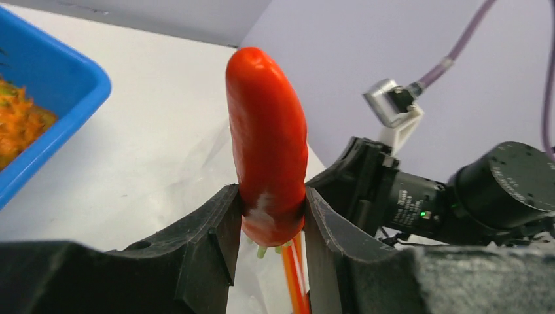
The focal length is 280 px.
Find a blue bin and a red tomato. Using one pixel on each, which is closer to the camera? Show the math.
Blue bin: pixel (66, 82), depth ≈ 35.2 cm
Red tomato: pixel (266, 114), depth ≈ 9.1 cm
Depths: 9.1 < 35.2
Answer: red tomato
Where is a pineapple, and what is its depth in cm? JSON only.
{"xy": [25, 120], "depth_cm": 28.5}
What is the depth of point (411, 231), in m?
0.260
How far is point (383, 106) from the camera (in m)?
0.247
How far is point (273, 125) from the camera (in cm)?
9.4
